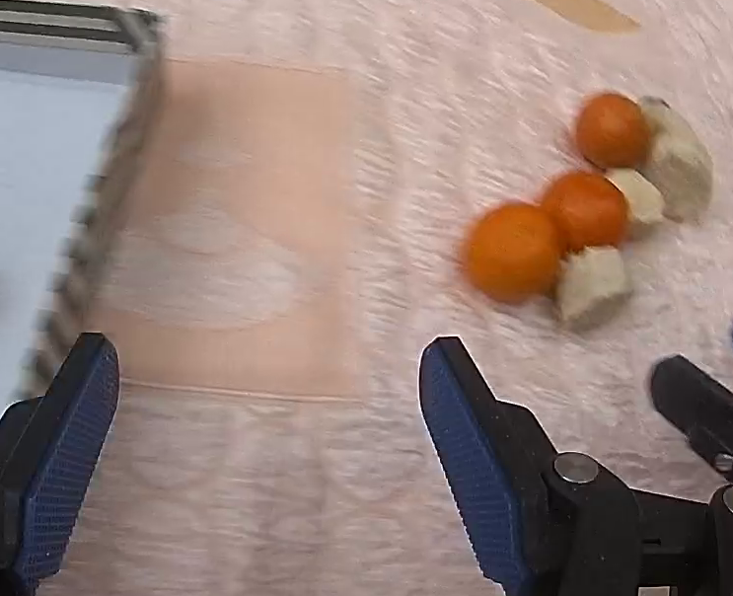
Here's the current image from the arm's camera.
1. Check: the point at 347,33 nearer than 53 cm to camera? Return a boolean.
True
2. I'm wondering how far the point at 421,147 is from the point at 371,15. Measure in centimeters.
It comes to 8 cm.
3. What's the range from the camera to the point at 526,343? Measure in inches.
I'd estimate 8 in.
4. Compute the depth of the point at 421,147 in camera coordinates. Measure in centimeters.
Roughly 22 cm from the viewpoint.
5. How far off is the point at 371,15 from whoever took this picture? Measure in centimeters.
25 cm.
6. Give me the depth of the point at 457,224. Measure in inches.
Somewhere near 8 in.
